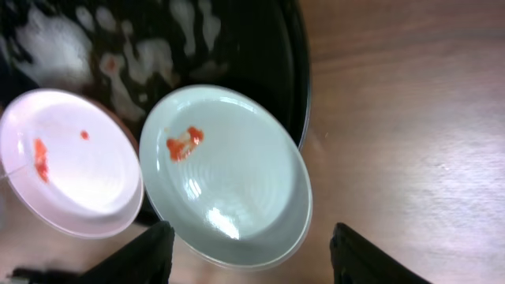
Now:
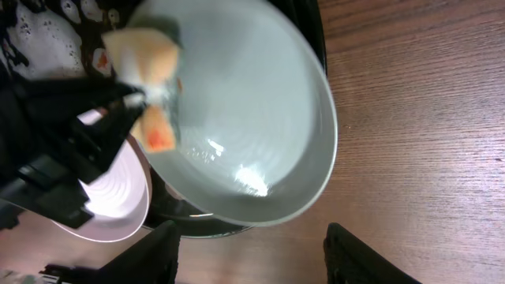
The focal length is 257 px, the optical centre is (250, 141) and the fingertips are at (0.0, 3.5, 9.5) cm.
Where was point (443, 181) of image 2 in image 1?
[398, 182]
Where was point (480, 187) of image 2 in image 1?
[426, 187]
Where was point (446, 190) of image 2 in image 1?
[400, 190]
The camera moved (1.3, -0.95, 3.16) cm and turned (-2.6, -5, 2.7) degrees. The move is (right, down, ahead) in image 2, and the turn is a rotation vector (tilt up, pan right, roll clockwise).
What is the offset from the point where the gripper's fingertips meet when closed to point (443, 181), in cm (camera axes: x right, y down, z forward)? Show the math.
Match in image 1: (398, 182)
Lens distortion: small
Without the rotation = (398, 182) rotated by (2.6, 5, -2.7) degrees = (430, 164)
Parallax in y = 164 − 181 = -17 px
Pixels from centre = 164 − 141 = 23 px
Depth = (focal length × move down − pixels from centre × move ahead) ÷ parallax = (257 × (-0.95) − 23 × 3.16) ÷ (-17) = (-244.15 − 72.68) ÷ (-17) = -316.83 ÷ (-17) = 18.6 cm
Right of the camera ≈ 14.2 cm
Down from the camera ≈ 3.0 cm
From the fingertips = (right, down, depth) − fingertips = (14.2, 3.0, 18.6) − (0.0, 3.5, 9.5) = (14.2, -0.5, 9.1) cm
Between the fingers? no
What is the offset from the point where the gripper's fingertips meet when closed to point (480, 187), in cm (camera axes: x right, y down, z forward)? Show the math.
Match in image 1: (426, 187)
Lens distortion: small
Without the rotation = (426, 187) rotated by (2.6, 5, -2.7) degrees = (462, 168)
Parallax in y = 168 − 187 = -19 px
Pixels from centre = 168 − 141 = 27 px
Depth = (focal length × move down − pixels from centre × move ahead) ÷ parallax = (257 × (-0.95) − 27 × 3.16) ÷ (-19) = (-244.15 − 85.32) ÷ (-19) = -329.47 ÷ (-19) = 17.3 cm
Right of the camera ≈ 15.8 cm
Down from the camera ≈ 3.1 cm
From the fingertips = (right, down, depth) − fingertips = (15.8, 3.1, 17.3) − (0.0, 3.5, 9.5) = (15.8, -0.4, 7.8) cm
Between the fingers? no
